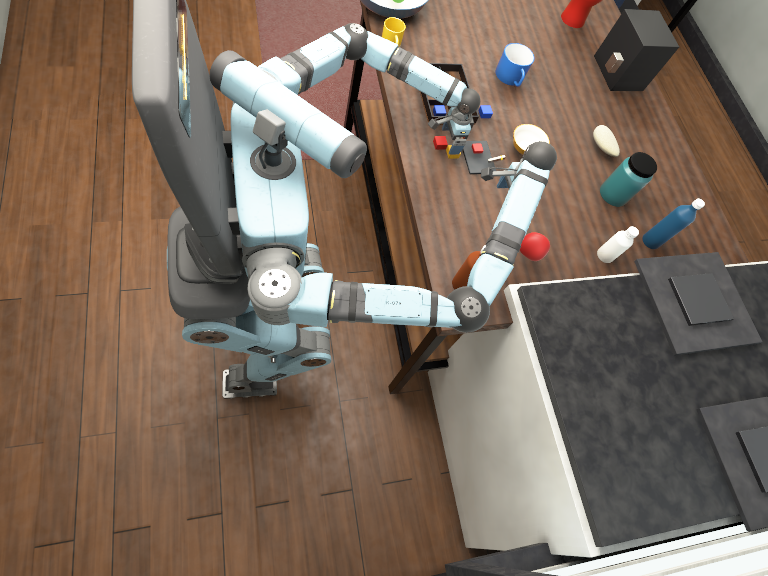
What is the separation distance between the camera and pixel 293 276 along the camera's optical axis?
1093mm

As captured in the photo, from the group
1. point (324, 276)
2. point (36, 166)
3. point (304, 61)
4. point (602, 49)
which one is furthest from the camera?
point (36, 166)

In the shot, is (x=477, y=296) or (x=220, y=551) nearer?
(x=477, y=296)

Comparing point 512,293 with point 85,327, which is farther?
point 85,327

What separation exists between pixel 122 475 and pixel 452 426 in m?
1.324

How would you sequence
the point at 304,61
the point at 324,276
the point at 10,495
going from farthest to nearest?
the point at 10,495 > the point at 304,61 > the point at 324,276

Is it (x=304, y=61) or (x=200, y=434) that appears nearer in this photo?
(x=304, y=61)

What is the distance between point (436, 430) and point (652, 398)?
105.3cm

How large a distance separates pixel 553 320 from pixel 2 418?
209.6 cm

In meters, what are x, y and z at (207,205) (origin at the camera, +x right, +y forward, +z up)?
(-0.318, 0.927, 0.149)

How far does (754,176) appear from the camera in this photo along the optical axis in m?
3.424

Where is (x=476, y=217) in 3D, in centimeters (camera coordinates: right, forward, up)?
(30.6, 170.3, 23.3)

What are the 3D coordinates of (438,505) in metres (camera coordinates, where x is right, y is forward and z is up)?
(0.230, 2.175, -0.919)

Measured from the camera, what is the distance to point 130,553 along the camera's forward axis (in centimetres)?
190.5

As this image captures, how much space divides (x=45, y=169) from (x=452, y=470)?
238.6 centimetres

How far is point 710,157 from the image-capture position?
11.234 ft

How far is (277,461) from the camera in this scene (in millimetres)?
2133

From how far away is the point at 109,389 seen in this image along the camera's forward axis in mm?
2132

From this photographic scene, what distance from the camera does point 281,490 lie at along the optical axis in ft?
6.853

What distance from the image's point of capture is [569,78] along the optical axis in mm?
2088

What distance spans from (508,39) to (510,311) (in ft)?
4.050

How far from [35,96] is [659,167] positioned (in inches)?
117.79

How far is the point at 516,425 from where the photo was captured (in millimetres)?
1596
